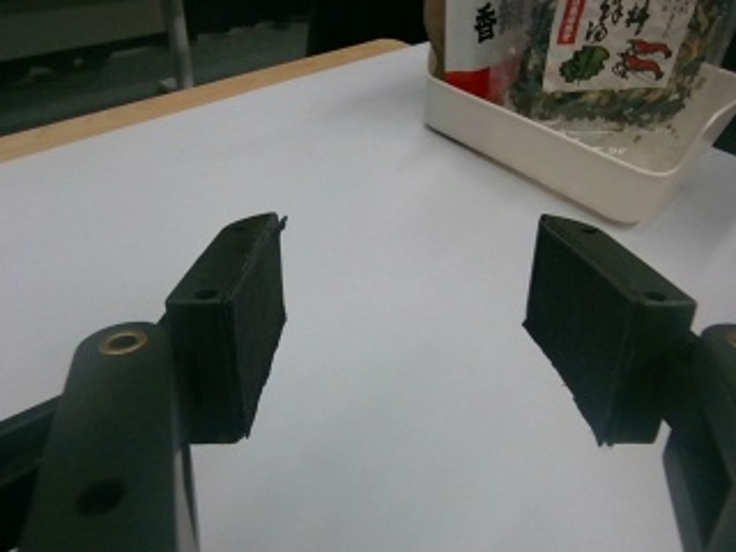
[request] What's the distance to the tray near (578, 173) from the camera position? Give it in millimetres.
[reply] approximately 369 millimetres
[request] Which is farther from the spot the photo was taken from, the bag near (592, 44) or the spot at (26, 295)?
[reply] the bag near (592, 44)
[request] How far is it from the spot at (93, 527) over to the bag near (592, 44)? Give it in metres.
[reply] approximately 0.438 metres
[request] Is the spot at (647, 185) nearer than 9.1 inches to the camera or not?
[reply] no
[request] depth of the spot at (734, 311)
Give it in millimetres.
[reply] approximately 319 millimetres
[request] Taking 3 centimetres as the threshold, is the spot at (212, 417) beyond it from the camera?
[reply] yes
